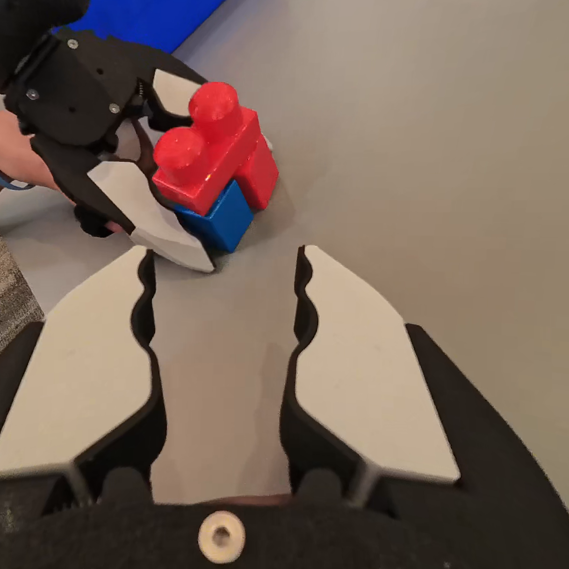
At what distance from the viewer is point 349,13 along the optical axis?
0.34 metres

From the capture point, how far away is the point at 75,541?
0.149ft

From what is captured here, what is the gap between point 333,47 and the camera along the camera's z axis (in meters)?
0.32

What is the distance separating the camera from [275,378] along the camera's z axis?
0.659ft

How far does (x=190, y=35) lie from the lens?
39.5cm

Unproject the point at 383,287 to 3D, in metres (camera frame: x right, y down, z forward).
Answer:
(0.050, 0.001, 0.212)

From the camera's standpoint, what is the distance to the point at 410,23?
308 mm

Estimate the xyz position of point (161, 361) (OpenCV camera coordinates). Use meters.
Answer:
(-0.076, 0.046, 0.220)

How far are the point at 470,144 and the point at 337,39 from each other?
16.2 centimetres

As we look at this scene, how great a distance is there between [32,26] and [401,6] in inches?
11.48

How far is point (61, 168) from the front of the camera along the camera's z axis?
190 millimetres

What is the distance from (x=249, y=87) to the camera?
0.33 metres
